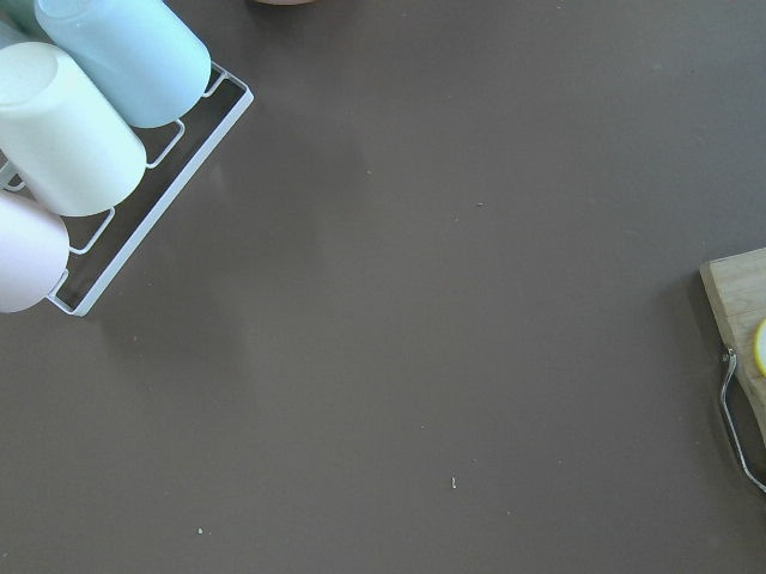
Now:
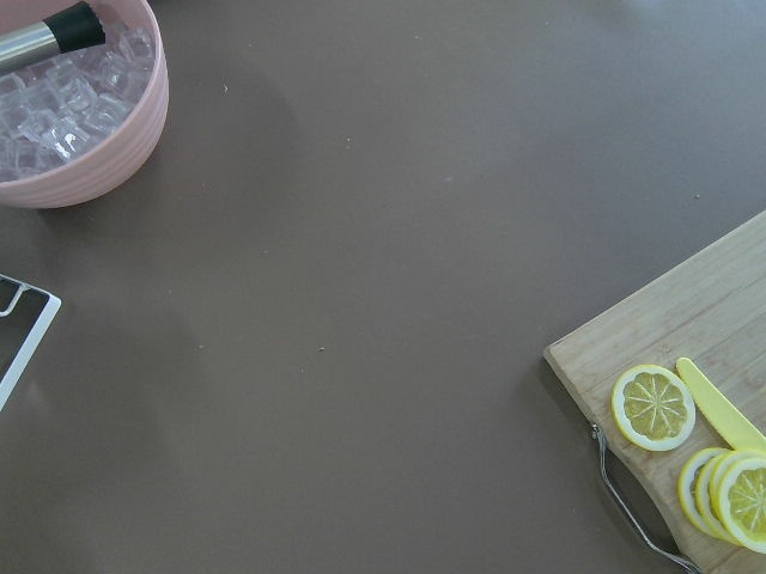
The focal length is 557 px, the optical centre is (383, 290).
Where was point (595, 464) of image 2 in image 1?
[716, 385]
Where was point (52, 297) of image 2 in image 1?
[247, 91]
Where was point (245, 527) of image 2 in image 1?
[373, 339]
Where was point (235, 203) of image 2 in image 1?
[431, 41]
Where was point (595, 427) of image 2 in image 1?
[730, 351]
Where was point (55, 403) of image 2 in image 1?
[233, 187]
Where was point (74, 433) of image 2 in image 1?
[245, 217]
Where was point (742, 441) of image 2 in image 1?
out of view
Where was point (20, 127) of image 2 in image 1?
out of view
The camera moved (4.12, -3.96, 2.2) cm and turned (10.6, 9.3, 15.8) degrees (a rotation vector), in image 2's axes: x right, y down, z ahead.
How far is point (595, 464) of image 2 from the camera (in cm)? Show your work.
Same point in image 1: (716, 385)
Lens distortion: small
Without the rotation = (716, 385) rotated by (-10.6, -9.3, -15.8) degrees = (638, 402)
Shift in y = 402 - 464 = -62 px
Pixels from centre = 402 - 290 = 112 px
Depth = (focal length * move down - pixels from centre * move ahead) / shift = (557 * (-3.96) - 112 * 2.2) / (-62) = (-2205.72 - 246.4) / (-62) = -2452.12 / (-62) = 39.6 cm
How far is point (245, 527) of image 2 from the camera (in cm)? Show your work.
Same point in image 1: (373, 339)
Lens distortion: small
Without the rotation = (373, 339) rotated by (-10.6, -9.3, -15.8) degrees = (310, 460)
Shift in y = 460 - 527 = -67 px
Pixels from centre = 460 - 290 = 170 px
Depth = (focal length * move down - pixels from centre * move ahead) / shift = (557 * (-3.96) - 170 * 2.2) / (-67) = (-2205.72 - 374) / (-67) = -2579.72 / (-67) = 38.5 cm
